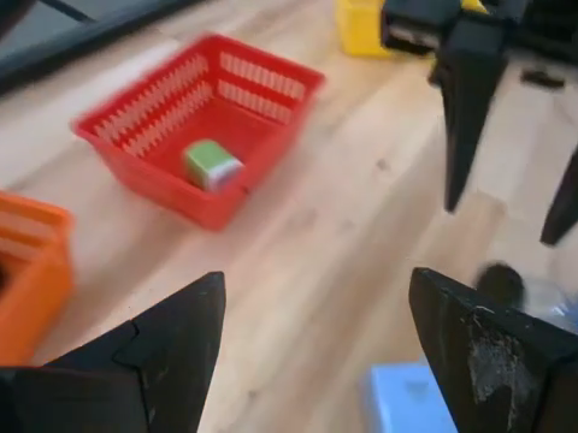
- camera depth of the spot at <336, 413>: 21 centimeters
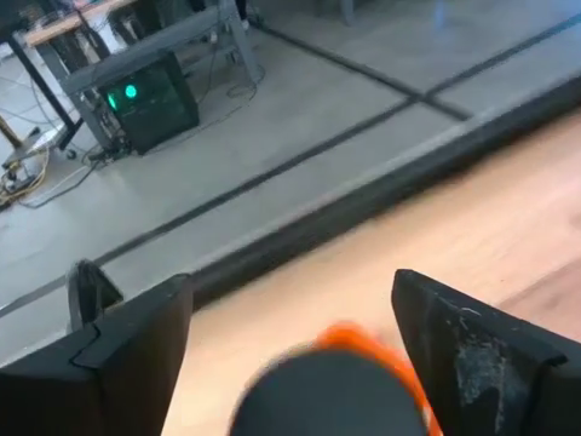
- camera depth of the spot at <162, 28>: 267 centimeters
